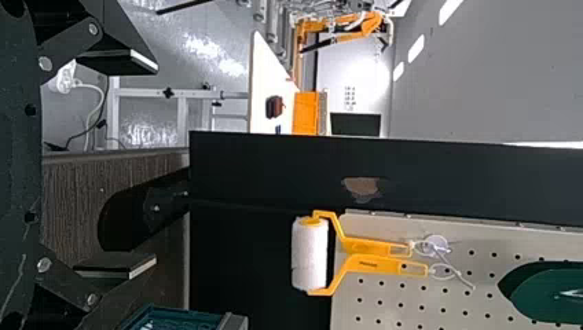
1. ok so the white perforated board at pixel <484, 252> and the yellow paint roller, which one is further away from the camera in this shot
the white perforated board
